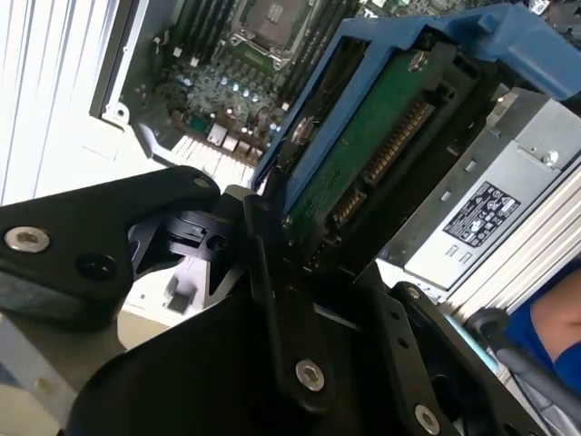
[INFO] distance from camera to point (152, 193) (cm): 9.5
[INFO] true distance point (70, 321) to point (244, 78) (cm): 41.6
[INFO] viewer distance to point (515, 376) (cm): 63.1
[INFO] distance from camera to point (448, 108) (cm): 9.0
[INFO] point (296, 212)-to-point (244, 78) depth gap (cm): 30.8
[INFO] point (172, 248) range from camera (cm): 10.6
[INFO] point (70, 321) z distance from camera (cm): 6.4
